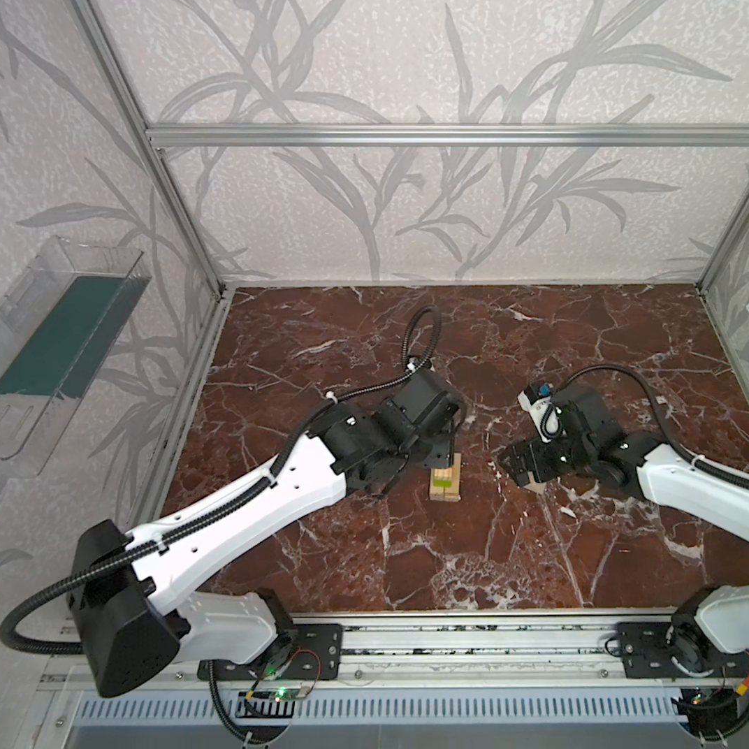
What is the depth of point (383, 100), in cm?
93.8
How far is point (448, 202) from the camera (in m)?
1.11
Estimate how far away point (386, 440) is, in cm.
51.9
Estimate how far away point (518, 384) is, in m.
1.06
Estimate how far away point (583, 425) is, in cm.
69.7
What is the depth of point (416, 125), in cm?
97.3
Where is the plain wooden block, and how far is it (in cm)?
(437, 493), 88.4 cm
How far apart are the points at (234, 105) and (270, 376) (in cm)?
52.6
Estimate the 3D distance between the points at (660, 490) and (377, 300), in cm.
78.6
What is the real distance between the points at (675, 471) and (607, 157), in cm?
68.6
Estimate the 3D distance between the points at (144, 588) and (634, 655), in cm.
67.6
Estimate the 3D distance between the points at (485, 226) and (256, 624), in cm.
86.9
